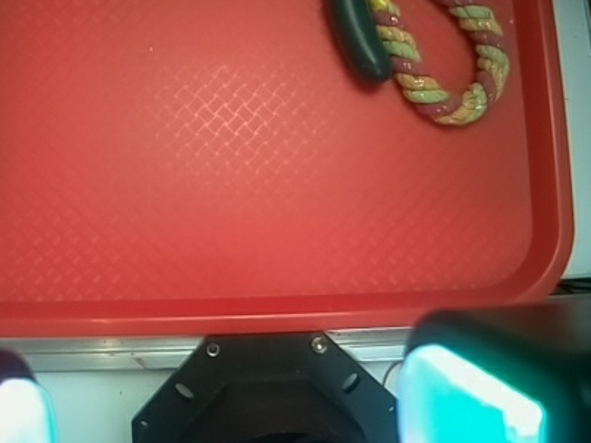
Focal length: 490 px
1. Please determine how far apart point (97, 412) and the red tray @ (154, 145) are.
16.1cm.
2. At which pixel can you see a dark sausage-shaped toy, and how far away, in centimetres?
(352, 21), 28.2cm
